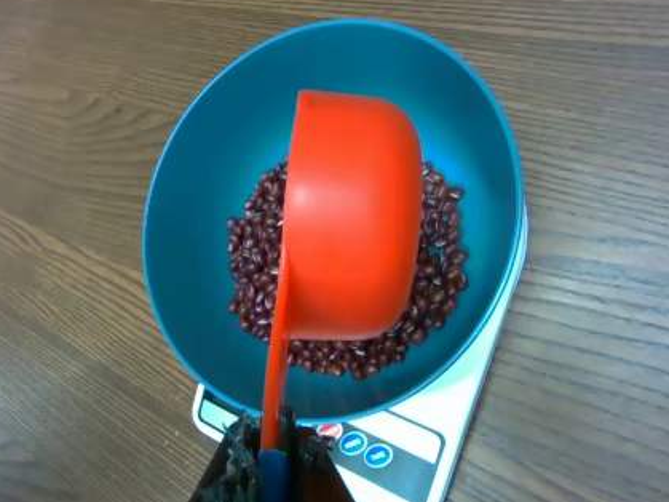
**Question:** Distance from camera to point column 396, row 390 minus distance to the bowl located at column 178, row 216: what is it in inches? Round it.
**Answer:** -2 inches.

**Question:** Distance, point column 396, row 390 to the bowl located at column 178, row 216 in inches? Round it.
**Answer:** 5 inches.

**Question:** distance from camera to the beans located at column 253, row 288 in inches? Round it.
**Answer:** 10 inches.

